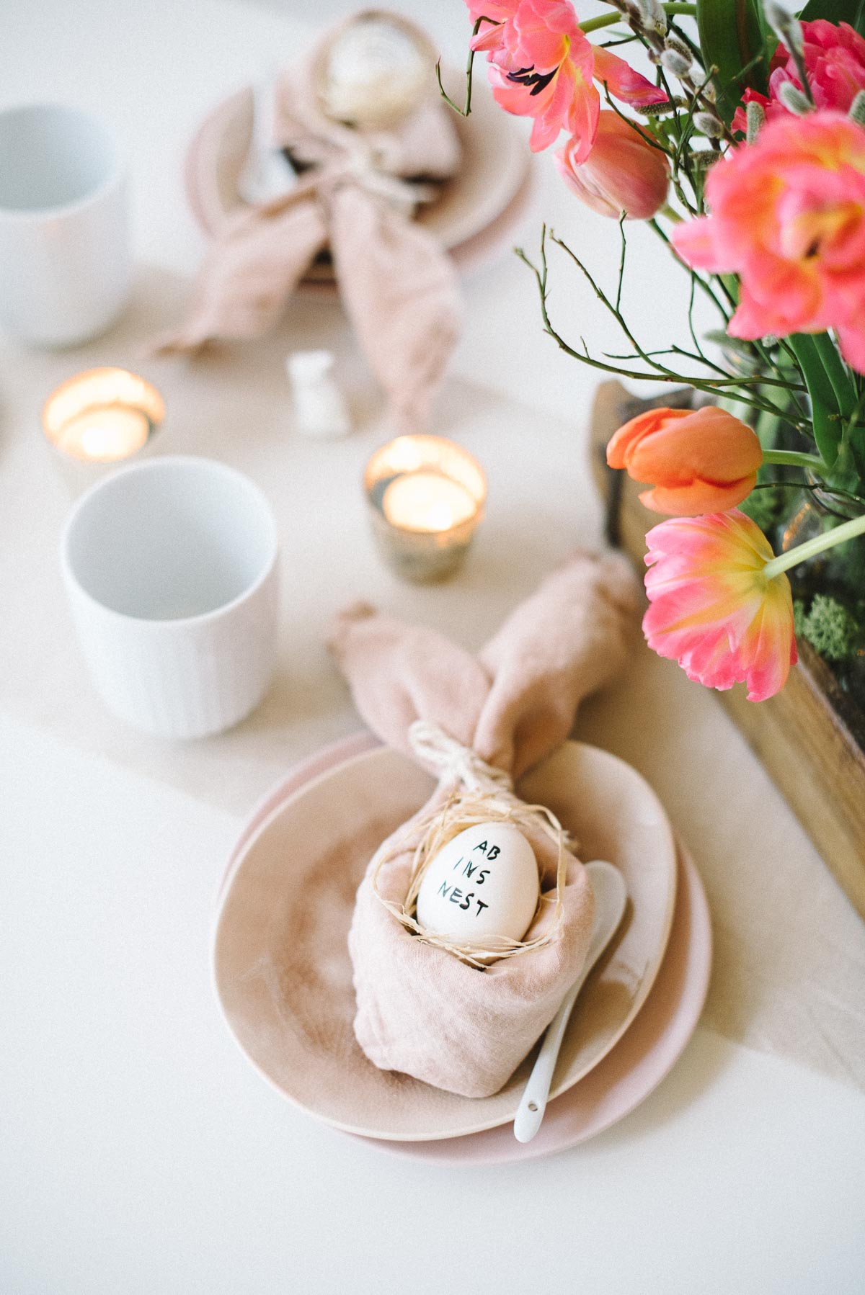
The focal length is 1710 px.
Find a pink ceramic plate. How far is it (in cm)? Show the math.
Pixel: (629, 1051)
Edge pixels: (267, 795), (660, 1079)
Size in the image = sqrt((660 - 267)^2 + (1079 - 795)^2) = 485 px
Real size ≈ 18.1 cm
Depth = focal length * real size / size in the image = 1710 * 18.1 / 485 = 63.8 cm
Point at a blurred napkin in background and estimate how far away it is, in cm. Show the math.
Pixel: (348, 217)
Edge pixels: (371, 11), (398, 423)
Size in the image = sqrt((398 - 371)^2 + (423 - 11)^2) = 413 px
Real size ≈ 20.2 cm
Depth = focal length * real size / size in the image = 1710 * 20.2 / 413 = 83.6 cm
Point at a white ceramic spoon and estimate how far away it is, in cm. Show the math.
Pixel: (558, 1025)
Edge pixels: (519, 1141), (618, 869)
Size in the image = sqrt((618 - 519)^2 + (1141 - 869)^2) = 289 px
Real size ≈ 10.8 cm
Depth = focal length * real size / size in the image = 1710 * 10.8 / 289 = 63.9 cm
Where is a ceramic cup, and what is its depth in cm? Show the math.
Pixel: (175, 593)
Edge pixels: (160, 459), (191, 736)
Size in the image = sqrt((191 - 160)^2 + (736 - 459)^2) = 279 px
Real size ≈ 11.6 cm
Depth = focal length * real size / size in the image = 1710 * 11.6 / 279 = 71.1 cm
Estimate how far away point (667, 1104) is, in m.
0.648
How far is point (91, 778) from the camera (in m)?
0.728
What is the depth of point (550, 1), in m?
0.512
